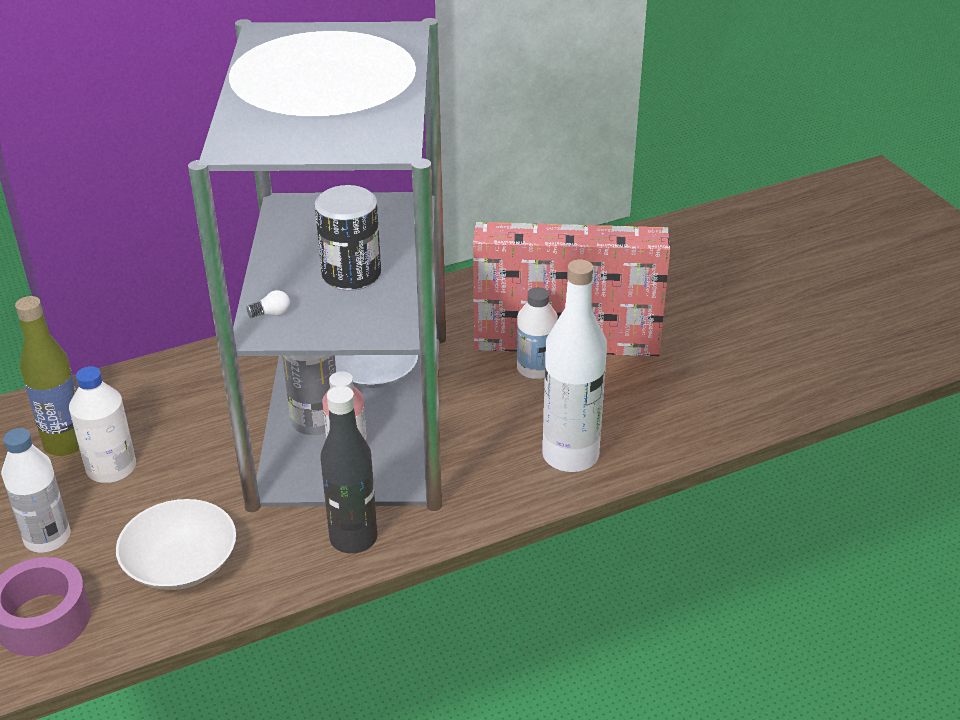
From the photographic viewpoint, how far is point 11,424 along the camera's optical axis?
180.2cm

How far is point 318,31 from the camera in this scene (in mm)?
1610

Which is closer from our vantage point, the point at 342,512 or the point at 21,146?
the point at 342,512

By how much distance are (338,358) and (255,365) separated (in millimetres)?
127

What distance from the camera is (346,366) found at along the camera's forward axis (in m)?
1.873

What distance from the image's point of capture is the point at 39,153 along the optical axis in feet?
8.162

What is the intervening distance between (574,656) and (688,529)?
386 mm

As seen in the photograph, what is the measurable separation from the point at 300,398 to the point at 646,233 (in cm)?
52.8

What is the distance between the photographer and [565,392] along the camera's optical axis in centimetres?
164.1

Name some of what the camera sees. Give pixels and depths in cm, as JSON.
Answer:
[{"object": "bottle", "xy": [574, 378], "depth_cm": 162.4}]

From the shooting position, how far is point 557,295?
185.3cm

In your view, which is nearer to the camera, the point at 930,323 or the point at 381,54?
the point at 381,54

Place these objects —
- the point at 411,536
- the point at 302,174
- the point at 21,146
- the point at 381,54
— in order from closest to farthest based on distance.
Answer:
the point at 381,54 → the point at 411,536 → the point at 21,146 → the point at 302,174

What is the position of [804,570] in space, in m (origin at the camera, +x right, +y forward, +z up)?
(0.607, 2.455, -0.394)

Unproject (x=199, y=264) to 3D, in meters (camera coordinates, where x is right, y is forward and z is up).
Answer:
(-0.595, 2.784, 0.203)

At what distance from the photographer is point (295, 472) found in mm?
1714

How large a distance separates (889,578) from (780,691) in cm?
35.5

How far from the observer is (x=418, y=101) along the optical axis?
1468 mm
